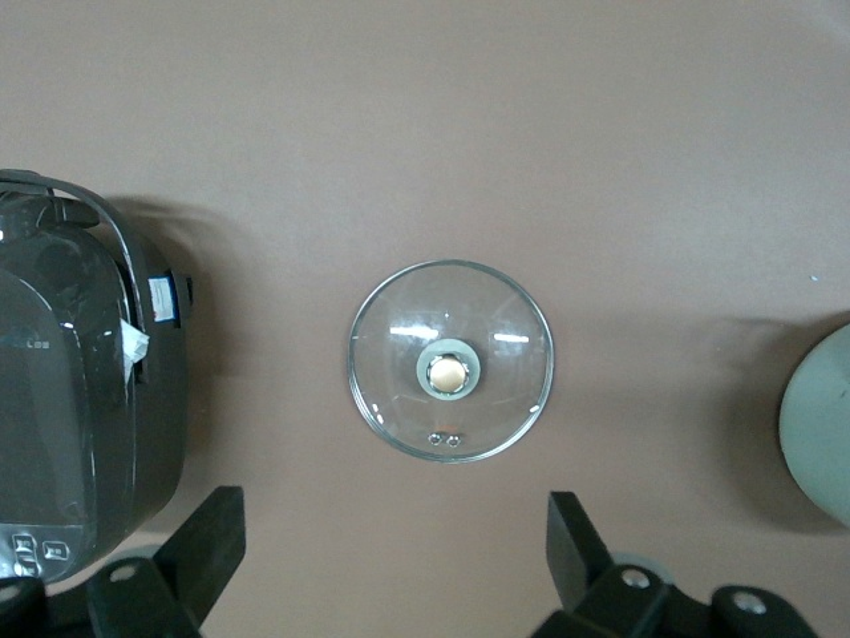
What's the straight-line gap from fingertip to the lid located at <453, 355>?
42.6 centimetres.
